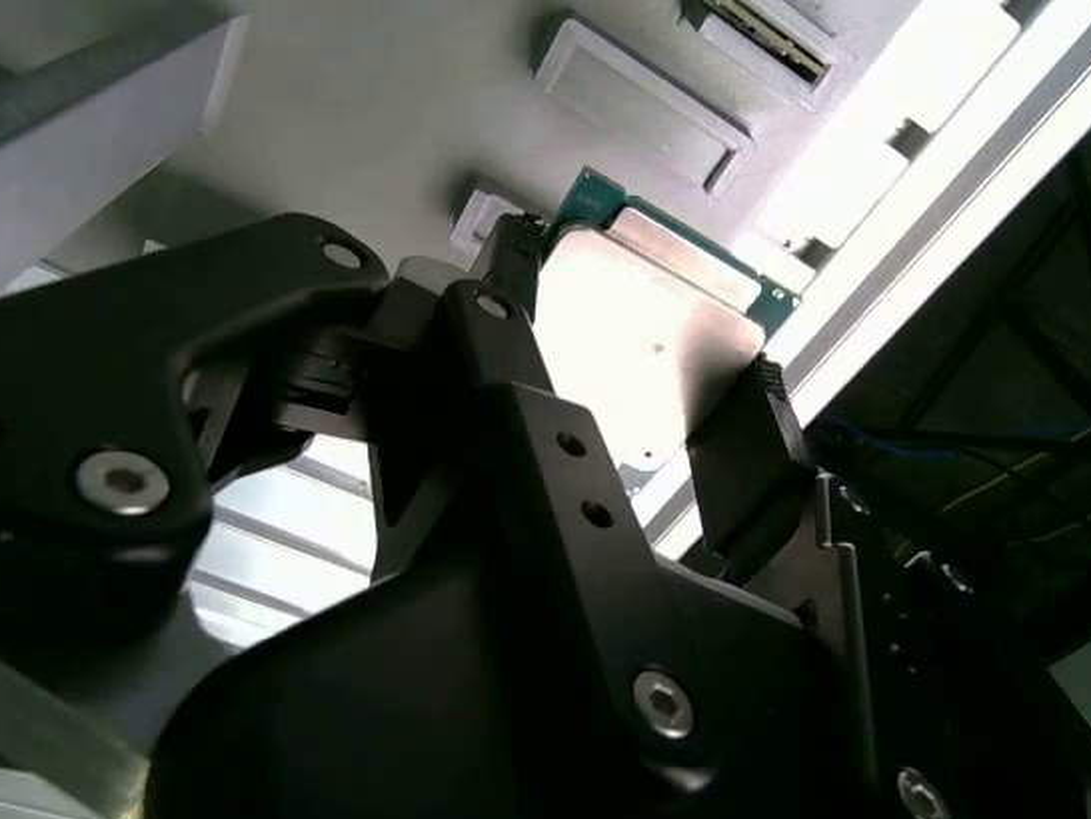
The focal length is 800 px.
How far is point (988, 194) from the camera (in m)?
0.230
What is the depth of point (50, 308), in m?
0.074
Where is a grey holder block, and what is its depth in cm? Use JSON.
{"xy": [40, 148], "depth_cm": 12.3}
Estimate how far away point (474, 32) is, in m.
0.197
